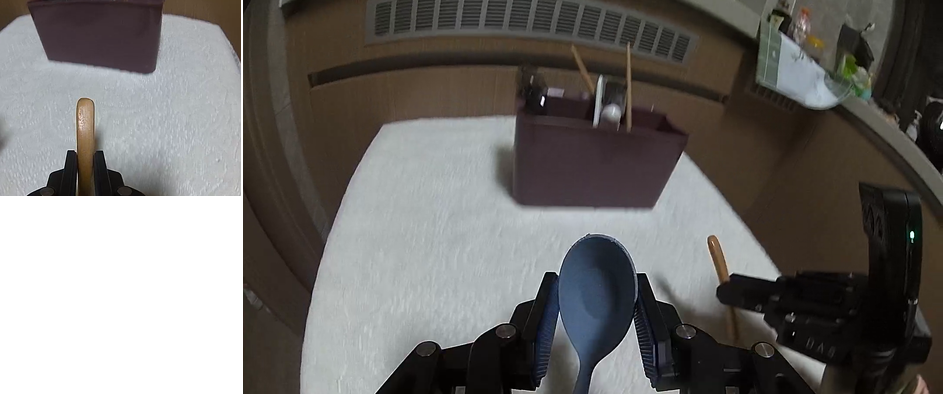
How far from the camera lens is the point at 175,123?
0.199 m

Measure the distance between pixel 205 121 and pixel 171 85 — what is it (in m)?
0.068

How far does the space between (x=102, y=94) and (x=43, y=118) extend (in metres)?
0.079

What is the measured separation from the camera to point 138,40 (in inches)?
8.57

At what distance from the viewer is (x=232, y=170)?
0.157 meters

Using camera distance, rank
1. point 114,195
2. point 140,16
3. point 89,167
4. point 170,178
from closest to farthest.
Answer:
point 114,195 < point 89,167 < point 170,178 < point 140,16

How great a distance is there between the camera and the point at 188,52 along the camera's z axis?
0.953 feet

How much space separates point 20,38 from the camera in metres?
0.354

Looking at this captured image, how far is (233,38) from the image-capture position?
1.303 ft

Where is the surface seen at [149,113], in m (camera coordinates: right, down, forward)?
(0.034, 0.017, 0.209)

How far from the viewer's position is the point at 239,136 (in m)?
0.183

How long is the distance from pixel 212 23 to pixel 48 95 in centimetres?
40.6

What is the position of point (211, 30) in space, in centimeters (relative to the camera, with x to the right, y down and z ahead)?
(20.8, -14.8, 35.2)

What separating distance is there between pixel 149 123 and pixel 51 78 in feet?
0.507

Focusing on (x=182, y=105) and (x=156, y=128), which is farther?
(x=182, y=105)

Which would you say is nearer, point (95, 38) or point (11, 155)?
point (11, 155)

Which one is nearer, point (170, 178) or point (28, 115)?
point (170, 178)

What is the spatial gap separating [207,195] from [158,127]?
0.298 feet

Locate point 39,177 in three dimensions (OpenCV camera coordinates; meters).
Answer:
(-0.078, 0.080, 0.156)

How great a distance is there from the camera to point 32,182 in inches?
5.99

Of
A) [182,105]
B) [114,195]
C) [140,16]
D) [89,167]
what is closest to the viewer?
[114,195]

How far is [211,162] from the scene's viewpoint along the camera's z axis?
0.165 meters
